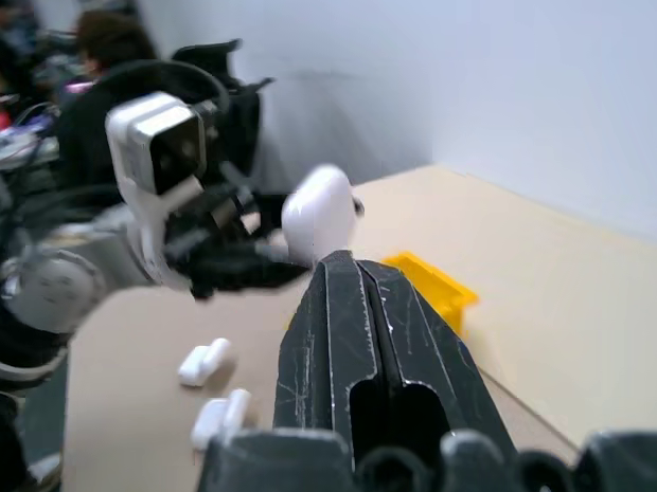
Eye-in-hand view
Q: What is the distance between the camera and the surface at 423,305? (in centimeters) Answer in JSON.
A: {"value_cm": 7.3}
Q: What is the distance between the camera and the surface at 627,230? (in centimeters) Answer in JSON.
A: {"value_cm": 59.3}
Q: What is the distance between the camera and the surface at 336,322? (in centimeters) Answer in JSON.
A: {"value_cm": 6.6}
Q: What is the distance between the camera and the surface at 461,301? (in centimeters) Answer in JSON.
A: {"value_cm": 40.8}
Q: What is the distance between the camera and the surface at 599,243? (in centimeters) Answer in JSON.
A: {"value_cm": 58.7}
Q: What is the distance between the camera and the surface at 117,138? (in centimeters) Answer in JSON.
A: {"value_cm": 21.1}
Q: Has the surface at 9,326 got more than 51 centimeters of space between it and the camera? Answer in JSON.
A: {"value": false}
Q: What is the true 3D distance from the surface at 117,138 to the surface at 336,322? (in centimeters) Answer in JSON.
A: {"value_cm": 19.3}
